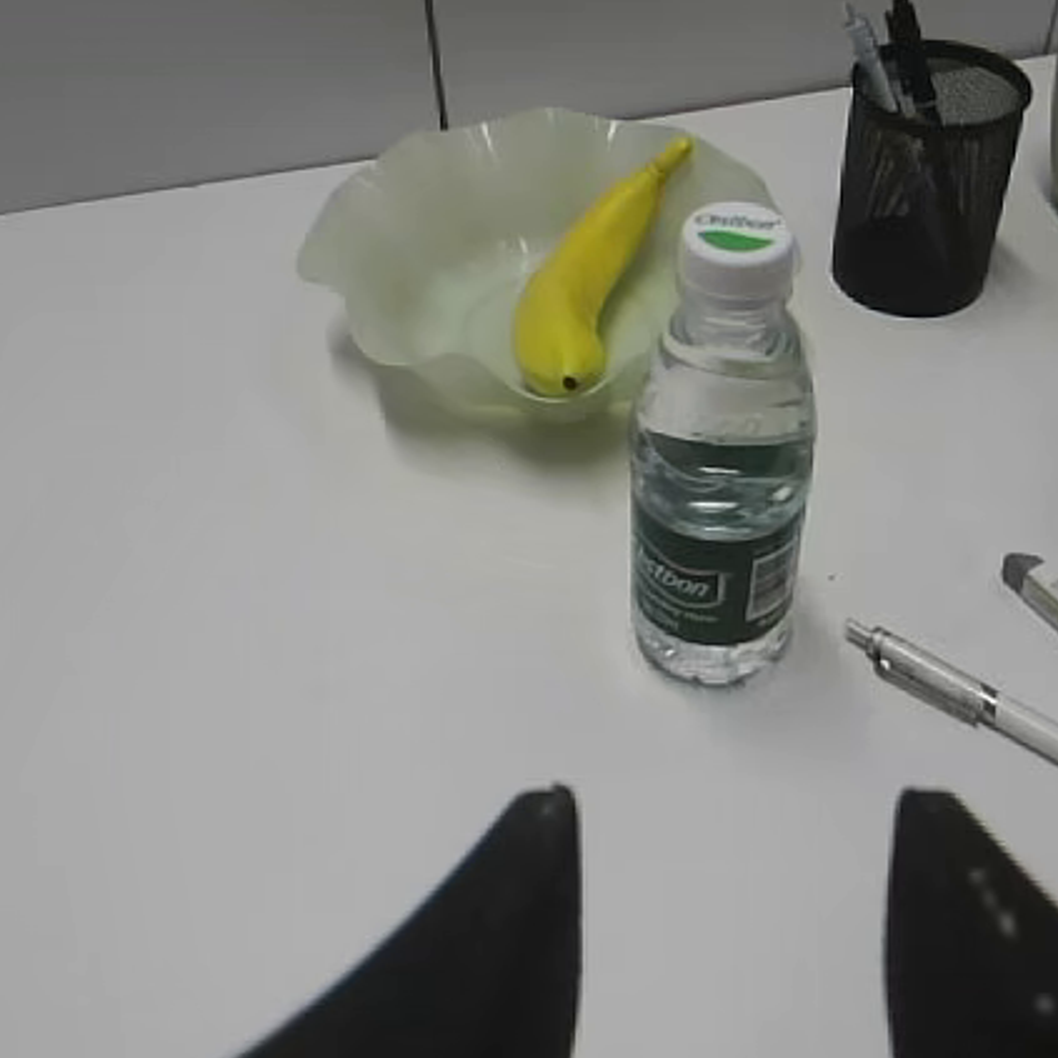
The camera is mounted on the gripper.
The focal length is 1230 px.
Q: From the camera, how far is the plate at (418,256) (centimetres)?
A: 58.0 cm
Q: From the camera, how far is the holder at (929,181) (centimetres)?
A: 54.7 cm
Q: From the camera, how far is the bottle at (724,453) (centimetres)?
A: 36.0 cm
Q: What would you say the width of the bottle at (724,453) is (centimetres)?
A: 5.5 cm
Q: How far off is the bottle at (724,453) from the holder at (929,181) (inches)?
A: 9.8 in
